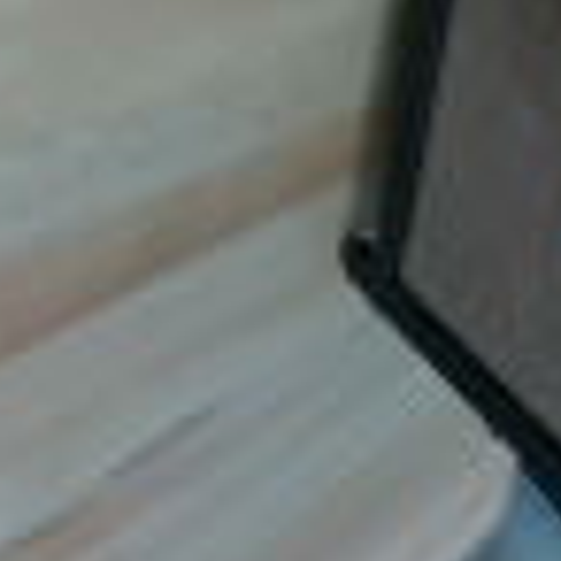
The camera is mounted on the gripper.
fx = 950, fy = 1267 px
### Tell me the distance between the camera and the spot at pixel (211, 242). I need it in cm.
49.2 cm.

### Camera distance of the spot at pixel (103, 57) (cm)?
40.0 cm.

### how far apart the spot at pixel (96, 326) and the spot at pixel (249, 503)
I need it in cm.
19.1 cm.

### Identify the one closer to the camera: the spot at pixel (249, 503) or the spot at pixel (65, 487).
The spot at pixel (65, 487).

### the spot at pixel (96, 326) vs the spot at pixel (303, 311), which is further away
The spot at pixel (303, 311).

